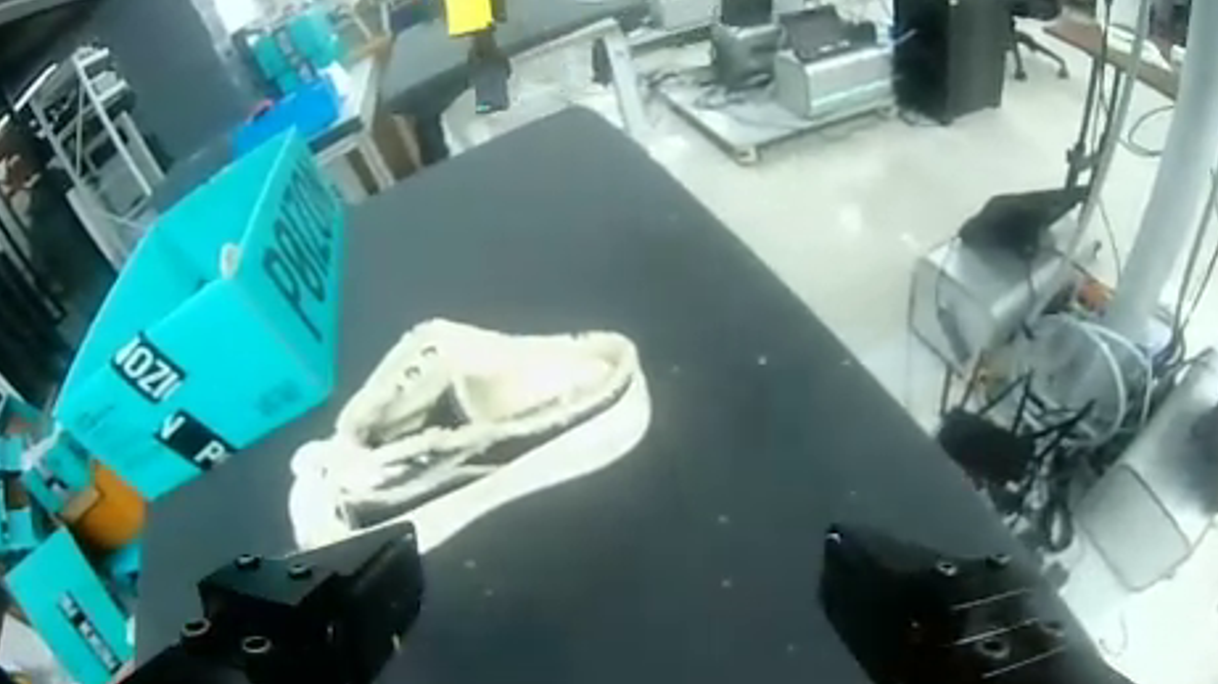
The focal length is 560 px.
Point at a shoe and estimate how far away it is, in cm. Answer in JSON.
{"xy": [524, 400], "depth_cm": 37.1}
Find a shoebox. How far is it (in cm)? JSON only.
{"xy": [212, 336], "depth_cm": 37.2}
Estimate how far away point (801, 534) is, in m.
0.288
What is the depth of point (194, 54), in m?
1.175
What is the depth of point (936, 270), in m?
0.955
